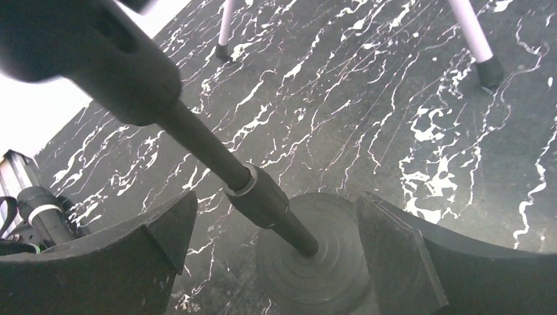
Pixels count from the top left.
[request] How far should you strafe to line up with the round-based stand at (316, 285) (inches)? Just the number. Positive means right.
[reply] +1.3
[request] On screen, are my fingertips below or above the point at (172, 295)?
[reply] above
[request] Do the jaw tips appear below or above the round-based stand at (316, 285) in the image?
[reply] above
